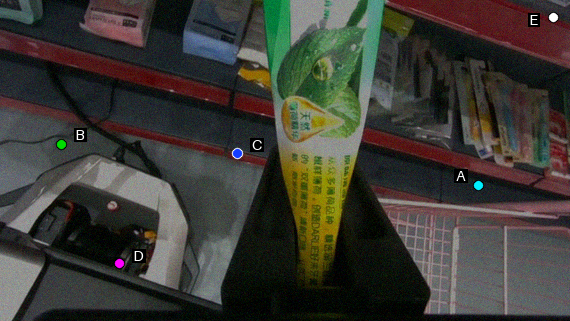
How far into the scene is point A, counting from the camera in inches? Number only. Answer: 47.7
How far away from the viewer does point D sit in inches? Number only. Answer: 33.1
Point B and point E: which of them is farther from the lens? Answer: point B
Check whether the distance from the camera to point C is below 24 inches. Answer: no
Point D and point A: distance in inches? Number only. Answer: 53.6
